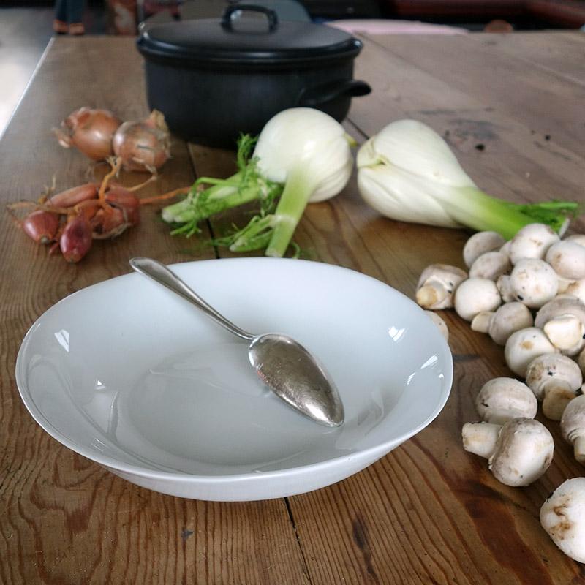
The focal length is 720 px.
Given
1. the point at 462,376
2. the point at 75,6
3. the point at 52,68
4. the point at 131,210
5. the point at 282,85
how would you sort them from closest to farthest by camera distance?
the point at 462,376 < the point at 131,210 < the point at 282,85 < the point at 52,68 < the point at 75,6

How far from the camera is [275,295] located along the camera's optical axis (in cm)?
59

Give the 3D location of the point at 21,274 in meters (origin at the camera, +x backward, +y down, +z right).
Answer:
(-0.73, -0.02, -0.28)

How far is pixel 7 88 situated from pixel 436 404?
3589 mm

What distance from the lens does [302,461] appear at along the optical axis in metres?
0.43

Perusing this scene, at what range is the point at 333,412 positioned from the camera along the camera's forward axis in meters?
0.47

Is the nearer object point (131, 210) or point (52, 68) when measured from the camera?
point (131, 210)

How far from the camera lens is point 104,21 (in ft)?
16.8

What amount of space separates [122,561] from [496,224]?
0.55m

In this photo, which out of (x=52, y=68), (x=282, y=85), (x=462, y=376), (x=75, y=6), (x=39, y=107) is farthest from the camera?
(x=75, y=6)

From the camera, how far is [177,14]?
3.86m

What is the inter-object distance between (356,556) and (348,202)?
0.60m

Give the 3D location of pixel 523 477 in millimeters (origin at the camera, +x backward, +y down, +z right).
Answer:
(-449, 116, 144)

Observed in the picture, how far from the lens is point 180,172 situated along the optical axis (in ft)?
3.38

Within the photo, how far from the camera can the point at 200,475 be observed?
0.37 metres

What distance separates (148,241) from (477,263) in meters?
0.37

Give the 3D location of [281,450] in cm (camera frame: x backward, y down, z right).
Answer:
(-45, 10, -1)

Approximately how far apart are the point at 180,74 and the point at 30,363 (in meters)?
0.66

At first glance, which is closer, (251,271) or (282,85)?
(251,271)

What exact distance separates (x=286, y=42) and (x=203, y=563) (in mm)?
768

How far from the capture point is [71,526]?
16.5 inches

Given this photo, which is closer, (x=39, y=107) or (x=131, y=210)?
(x=131, y=210)

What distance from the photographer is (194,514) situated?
1.42 ft
